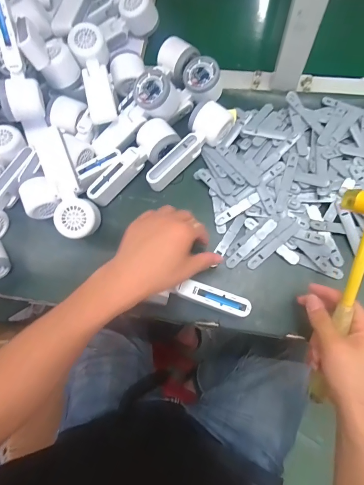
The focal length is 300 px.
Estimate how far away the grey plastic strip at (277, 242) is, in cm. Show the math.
Opposite edges: (248, 267), (298, 224)
Actual size ≈ 9.8 cm
Apparent size = √((298 − 248)² + (267 − 224)²) = 66 px
Depth = focal length × actual size ÷ apparent size = 300 × 9.8 ÷ 66 = 44.5 cm
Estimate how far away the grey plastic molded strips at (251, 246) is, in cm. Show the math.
Opposite edges: (226, 266), (274, 220)
Actual size ≈ 9.8 cm
Apparent size = √((274 − 226)² + (266 − 220)²) = 66 px
Depth = focal length × actual size ÷ apparent size = 300 × 9.8 ÷ 66 = 44.5 cm
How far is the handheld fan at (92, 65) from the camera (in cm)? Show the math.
Opposite edges: (80, 22), (111, 122)
Actual size ≈ 16.9 cm
Apparent size = √((111 − 80)² + (122 − 22)²) = 105 px
Depth = focal length × actual size ÷ apparent size = 300 × 16.9 ÷ 105 = 48.3 cm
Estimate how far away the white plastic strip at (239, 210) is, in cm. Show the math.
Opposite edges: (215, 223), (259, 196)
Actual size ≈ 7.9 cm
Apparent size = √((259 − 215)² + (223 − 196)²) = 52 px
Depth = focal length × actual size ÷ apparent size = 300 × 7.9 ÷ 52 = 45.6 cm
